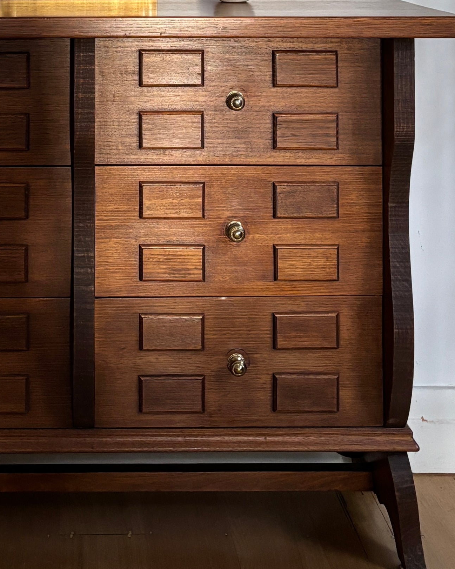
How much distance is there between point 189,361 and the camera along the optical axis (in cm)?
124

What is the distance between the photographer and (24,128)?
3.91ft

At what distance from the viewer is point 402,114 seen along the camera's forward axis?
3.83 ft

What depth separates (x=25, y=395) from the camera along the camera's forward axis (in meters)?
1.25

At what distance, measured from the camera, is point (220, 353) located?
1.24 metres

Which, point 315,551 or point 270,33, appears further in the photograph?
point 315,551

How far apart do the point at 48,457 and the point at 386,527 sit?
0.83 m

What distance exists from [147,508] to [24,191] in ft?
2.47

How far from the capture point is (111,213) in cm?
120

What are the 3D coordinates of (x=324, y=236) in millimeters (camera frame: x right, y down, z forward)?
(177, -88, 1219)

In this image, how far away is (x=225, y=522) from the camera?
1.44 metres

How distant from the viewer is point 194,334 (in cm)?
123

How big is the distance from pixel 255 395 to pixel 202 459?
1.69ft

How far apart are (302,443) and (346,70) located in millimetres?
681

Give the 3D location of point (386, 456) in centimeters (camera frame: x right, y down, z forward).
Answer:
(31, 33, 129)

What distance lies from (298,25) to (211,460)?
1.07 m

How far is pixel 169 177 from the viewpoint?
1.20 m

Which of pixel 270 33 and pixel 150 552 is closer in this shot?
pixel 270 33

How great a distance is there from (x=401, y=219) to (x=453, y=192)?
51cm

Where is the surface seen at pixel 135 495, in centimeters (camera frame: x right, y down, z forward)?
(-21, 49, 156)
